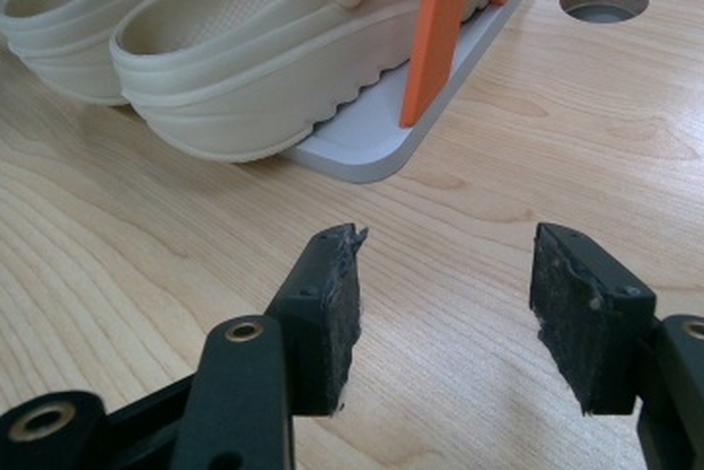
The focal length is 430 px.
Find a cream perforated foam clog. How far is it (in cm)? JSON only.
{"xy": [241, 69], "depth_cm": 16.6}
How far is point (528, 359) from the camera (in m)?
0.143
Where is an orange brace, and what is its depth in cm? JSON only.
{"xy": [435, 44], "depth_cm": 18.5}
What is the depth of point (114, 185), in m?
0.224
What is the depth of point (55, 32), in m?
0.201
